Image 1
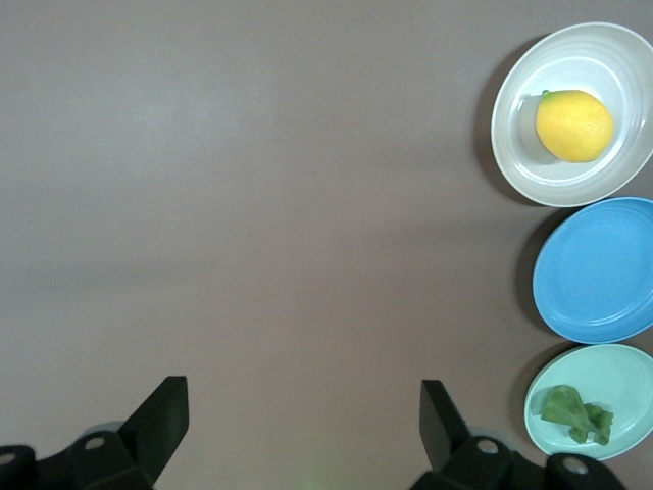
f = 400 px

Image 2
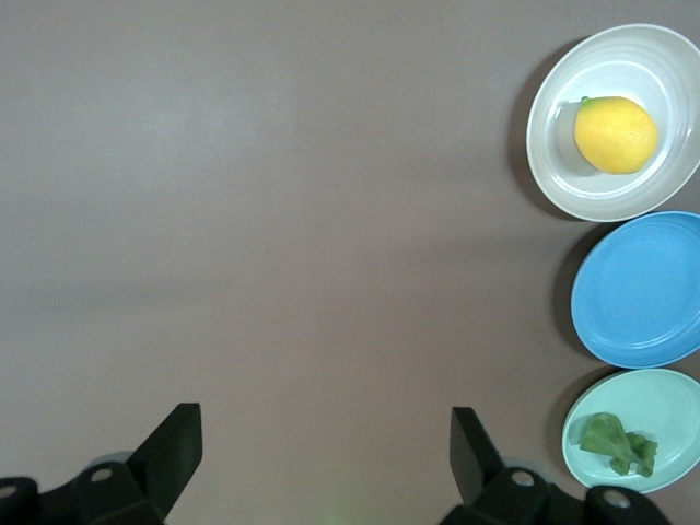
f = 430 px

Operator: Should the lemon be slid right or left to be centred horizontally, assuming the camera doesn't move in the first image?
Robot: left
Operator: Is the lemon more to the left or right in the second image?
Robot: right
